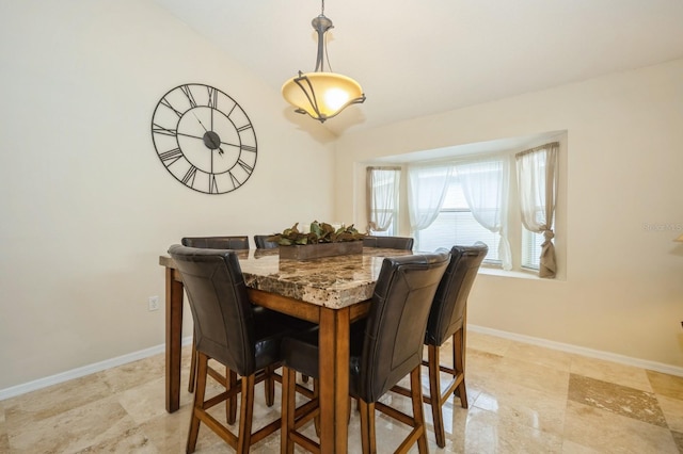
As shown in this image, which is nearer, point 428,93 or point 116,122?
point 116,122

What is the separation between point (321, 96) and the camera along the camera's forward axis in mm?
1846

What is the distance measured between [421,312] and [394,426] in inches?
36.7

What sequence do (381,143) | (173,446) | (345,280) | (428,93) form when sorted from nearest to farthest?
(345,280) → (173,446) → (428,93) → (381,143)

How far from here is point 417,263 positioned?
1.04 m

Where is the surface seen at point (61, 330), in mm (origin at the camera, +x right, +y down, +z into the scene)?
(-2027, 753, 2213)

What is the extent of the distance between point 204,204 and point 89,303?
1.18m

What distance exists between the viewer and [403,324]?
114cm

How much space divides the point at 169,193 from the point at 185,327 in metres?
1.27

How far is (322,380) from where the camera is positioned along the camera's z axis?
39.8 inches

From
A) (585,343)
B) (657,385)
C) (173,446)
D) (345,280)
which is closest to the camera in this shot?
(345,280)

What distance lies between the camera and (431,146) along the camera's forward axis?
11.3 feet

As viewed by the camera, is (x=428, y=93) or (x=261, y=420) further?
(x=428, y=93)

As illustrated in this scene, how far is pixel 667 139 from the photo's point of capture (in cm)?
229

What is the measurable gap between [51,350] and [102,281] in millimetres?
532

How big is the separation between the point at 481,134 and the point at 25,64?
3714 millimetres

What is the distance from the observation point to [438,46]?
100 inches

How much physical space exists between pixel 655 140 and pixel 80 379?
15.2ft

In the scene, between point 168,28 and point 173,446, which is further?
point 168,28

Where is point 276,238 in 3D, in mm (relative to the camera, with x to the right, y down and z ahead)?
(-370, 64, 1754)

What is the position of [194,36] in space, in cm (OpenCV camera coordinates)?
(-139, -181, 291)

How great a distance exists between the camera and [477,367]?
2420mm

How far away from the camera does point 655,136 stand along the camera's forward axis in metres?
2.32
